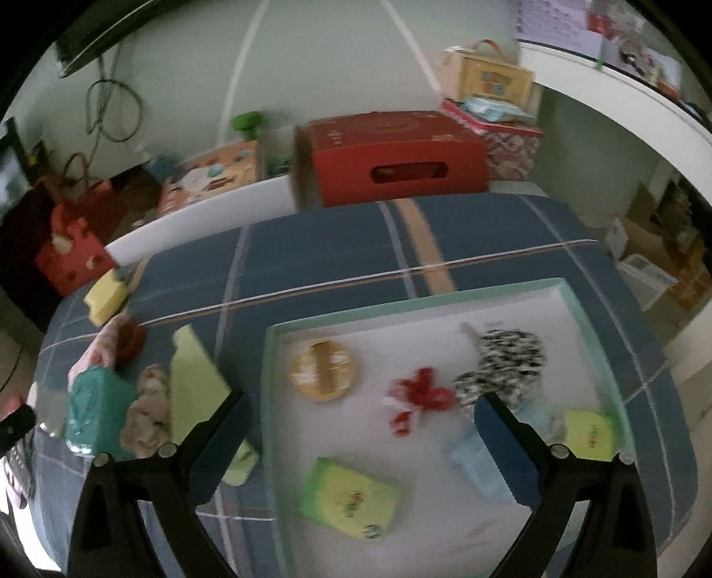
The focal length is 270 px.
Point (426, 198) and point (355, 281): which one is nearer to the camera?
Point (355, 281).

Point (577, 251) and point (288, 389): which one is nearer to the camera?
Point (288, 389).

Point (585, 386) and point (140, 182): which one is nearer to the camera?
Point (585, 386).

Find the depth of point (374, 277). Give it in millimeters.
Around 290 mm.

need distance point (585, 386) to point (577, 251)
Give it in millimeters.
Around 203 mm.

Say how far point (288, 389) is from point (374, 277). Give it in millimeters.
Around 145 mm.

